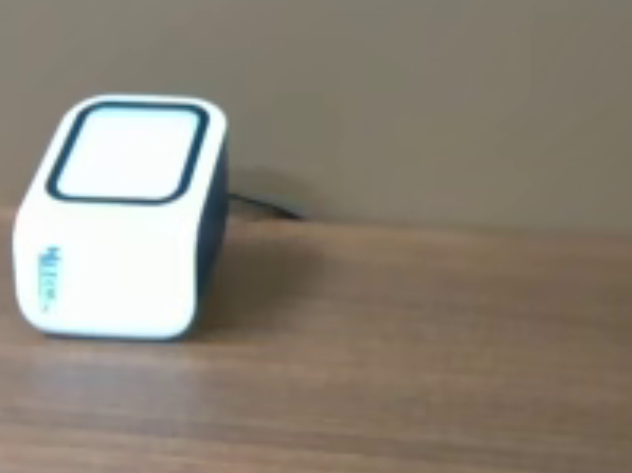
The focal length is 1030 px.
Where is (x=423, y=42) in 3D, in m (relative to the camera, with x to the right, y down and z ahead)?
(0.062, -0.110, 0.585)

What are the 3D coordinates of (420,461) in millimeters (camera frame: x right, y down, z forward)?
(43, 92, 418)

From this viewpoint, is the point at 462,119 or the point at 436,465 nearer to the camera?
the point at 436,465

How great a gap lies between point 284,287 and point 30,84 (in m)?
0.208

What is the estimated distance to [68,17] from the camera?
0.615 metres

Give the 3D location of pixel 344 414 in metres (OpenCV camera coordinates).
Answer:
(0.013, 0.078, 0.451)

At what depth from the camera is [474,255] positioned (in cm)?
59.3

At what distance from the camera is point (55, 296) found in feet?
1.672

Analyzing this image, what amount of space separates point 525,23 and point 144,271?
0.250 m

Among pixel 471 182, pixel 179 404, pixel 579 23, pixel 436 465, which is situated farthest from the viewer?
pixel 471 182

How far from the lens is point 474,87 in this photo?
590 millimetres

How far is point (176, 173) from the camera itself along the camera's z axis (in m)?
0.523

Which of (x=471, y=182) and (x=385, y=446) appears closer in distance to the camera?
(x=385, y=446)

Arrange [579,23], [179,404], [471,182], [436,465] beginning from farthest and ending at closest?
1. [471,182]
2. [579,23]
3. [179,404]
4. [436,465]

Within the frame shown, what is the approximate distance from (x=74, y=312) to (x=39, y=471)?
0.353 ft

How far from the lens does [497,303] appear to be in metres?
0.540

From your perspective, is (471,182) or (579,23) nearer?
(579,23)

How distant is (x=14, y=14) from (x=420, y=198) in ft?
0.857

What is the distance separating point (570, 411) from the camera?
44.8 cm

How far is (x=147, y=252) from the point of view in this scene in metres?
0.496

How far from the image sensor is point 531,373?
476mm

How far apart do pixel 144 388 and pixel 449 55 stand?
256mm

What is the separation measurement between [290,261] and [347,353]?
4.20 inches
